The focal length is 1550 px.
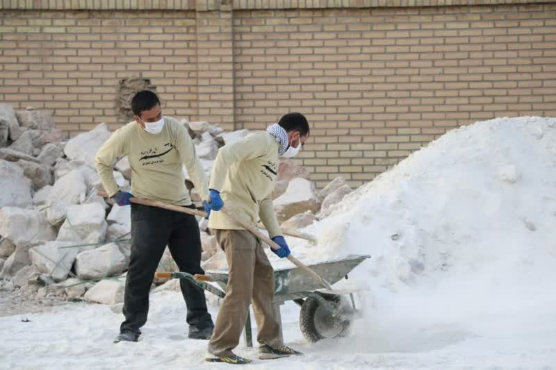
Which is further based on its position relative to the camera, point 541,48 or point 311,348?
point 541,48

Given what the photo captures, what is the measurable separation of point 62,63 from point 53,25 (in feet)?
1.80

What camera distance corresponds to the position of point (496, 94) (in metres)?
21.6

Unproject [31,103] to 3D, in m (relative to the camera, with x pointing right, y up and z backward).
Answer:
(-3.46, 1.14, -21.73)

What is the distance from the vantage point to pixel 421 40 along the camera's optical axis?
70.5 ft

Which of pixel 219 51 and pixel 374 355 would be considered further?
pixel 219 51

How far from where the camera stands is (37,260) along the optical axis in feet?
51.2

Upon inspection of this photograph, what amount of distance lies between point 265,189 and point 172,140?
1521 millimetres

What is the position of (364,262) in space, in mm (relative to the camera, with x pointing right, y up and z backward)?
(745, -665, -13336)

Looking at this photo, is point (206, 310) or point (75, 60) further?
point (75, 60)

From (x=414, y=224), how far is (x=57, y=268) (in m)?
3.72

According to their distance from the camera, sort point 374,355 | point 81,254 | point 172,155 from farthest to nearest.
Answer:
point 81,254 → point 172,155 → point 374,355

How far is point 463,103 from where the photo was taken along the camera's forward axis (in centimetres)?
2161

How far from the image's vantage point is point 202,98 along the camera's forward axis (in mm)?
21672

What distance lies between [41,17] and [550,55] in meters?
7.13

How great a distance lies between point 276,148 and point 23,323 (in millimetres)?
4400

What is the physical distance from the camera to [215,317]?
1295cm

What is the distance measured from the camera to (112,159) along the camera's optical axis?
1094 cm

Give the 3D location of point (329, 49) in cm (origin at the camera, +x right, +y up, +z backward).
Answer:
(72, 189, -2155)

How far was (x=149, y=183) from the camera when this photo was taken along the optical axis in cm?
1080

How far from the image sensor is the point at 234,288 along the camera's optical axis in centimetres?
904

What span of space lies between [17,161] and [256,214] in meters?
9.52

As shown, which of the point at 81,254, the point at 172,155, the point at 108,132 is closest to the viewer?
the point at 172,155
